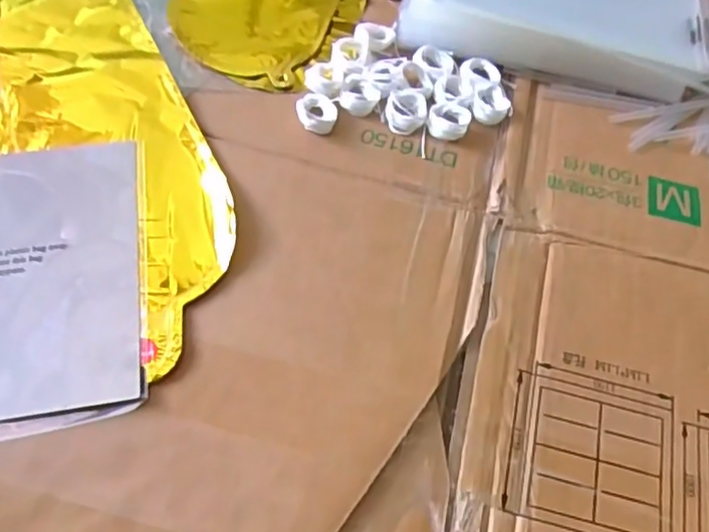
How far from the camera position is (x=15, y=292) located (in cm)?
34.5

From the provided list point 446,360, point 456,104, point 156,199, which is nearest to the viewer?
point 446,360

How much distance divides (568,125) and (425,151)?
0.344ft

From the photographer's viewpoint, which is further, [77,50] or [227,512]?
[77,50]

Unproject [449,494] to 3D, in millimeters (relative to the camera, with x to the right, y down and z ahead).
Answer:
(46, 112, 312)

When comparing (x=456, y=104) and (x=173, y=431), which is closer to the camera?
(x=173, y=431)

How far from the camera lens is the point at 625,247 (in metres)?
0.385

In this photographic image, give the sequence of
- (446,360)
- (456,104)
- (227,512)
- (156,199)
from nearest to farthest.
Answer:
1. (227,512)
2. (446,360)
3. (156,199)
4. (456,104)

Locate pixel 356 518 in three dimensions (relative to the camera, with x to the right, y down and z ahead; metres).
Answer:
(0.001, 0.119, 0.300)

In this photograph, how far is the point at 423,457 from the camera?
31.7 centimetres

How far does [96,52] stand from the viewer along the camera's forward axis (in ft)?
1.473

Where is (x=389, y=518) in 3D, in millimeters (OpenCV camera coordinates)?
(16, 120, 303)

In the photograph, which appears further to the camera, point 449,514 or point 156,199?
point 156,199

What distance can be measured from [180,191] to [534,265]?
21.2 cm

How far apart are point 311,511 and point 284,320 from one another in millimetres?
97

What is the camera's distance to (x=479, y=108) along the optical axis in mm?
433

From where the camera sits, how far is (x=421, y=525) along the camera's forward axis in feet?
0.995

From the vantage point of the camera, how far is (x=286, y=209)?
0.381m

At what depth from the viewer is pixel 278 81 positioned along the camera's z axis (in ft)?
1.438

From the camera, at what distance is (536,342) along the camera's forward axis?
0.351m

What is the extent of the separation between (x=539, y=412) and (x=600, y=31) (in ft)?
0.944

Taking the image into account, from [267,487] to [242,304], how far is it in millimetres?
97

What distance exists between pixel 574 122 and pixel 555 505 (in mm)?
256
